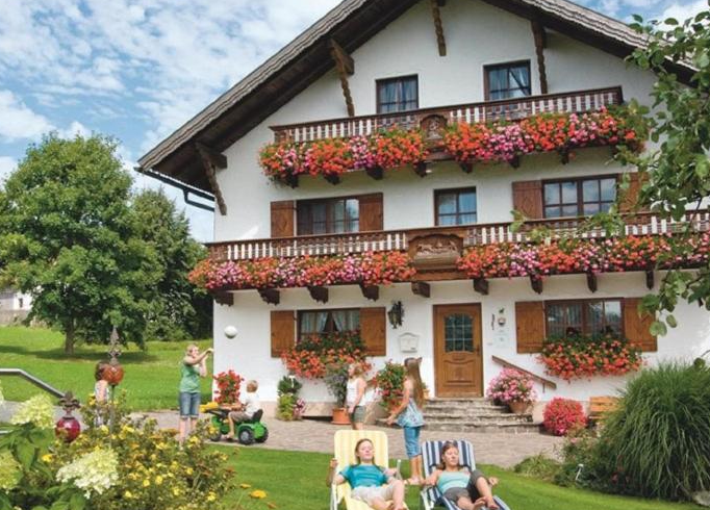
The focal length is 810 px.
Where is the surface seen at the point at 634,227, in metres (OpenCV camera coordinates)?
(6.38, -0.63, 18.97)

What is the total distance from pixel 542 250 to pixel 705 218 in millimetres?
3659

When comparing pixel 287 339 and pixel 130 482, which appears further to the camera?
pixel 287 339

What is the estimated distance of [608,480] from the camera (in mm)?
12031

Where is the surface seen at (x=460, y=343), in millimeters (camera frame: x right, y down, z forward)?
(2652, 2246, 20564)

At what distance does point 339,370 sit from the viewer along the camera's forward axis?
20409mm

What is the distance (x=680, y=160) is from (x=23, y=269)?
37.9m

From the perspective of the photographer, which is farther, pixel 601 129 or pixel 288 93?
pixel 288 93

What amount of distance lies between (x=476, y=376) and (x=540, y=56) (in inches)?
314

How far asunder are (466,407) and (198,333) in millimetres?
33149

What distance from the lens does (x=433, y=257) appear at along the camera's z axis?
1956 cm

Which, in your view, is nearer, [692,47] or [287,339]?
[692,47]

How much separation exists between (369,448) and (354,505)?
847 mm

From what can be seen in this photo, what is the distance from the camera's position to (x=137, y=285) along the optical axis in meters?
40.6

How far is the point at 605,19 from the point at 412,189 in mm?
6016

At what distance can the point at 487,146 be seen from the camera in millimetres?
19438

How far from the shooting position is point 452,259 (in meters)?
19.4

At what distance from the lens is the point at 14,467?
11.1 ft

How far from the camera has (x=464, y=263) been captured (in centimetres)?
1924

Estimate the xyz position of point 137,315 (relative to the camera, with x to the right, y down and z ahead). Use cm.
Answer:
(-1084, 304, 3989)

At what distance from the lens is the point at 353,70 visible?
21.9 meters

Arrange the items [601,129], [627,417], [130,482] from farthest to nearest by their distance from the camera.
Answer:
[601,129], [627,417], [130,482]

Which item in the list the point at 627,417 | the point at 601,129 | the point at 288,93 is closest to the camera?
the point at 627,417
